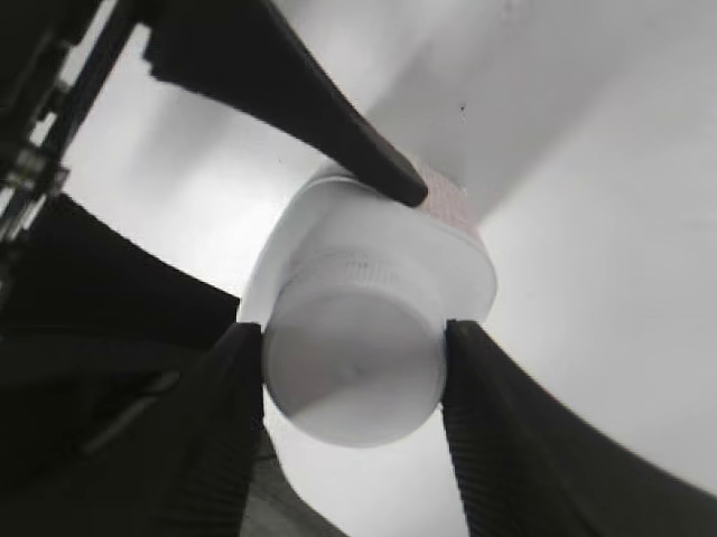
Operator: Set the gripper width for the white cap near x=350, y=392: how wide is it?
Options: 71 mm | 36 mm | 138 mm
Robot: 36 mm
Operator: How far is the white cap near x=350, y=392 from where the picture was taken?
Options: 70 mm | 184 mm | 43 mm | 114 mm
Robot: 114 mm
